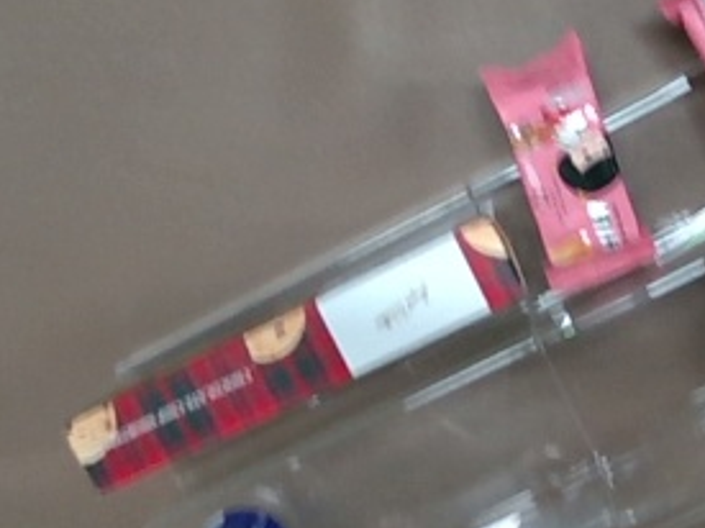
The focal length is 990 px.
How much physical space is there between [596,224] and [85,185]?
303 mm

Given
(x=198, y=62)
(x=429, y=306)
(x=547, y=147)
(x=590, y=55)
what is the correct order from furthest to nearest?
(x=198, y=62) > (x=590, y=55) > (x=547, y=147) > (x=429, y=306)

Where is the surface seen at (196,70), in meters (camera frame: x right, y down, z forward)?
(-0.089, -0.112, 0.588)

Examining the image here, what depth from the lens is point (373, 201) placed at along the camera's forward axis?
57.7 cm

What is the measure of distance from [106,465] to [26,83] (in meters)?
0.243

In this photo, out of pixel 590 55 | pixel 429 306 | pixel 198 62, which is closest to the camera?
pixel 429 306

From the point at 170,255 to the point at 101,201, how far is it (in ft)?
0.171

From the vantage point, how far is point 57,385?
619 millimetres

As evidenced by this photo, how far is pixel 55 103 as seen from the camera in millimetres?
604

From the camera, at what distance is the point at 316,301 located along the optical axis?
1.550 ft

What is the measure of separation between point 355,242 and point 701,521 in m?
0.263

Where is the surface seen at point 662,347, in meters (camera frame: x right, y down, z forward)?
(0.178, 0.048, 0.554)

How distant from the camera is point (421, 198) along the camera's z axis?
573mm

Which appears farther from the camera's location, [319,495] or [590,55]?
[319,495]

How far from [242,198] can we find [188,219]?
35 mm

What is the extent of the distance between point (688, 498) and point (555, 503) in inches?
3.08

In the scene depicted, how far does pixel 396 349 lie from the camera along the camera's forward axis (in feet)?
1.542

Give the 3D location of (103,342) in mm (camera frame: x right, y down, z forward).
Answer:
(-149, 48, 612)

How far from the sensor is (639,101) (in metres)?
0.547

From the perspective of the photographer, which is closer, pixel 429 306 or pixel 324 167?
pixel 429 306

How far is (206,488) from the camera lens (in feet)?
1.977

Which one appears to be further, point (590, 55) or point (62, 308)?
point (62, 308)

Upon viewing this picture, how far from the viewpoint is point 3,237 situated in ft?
2.022
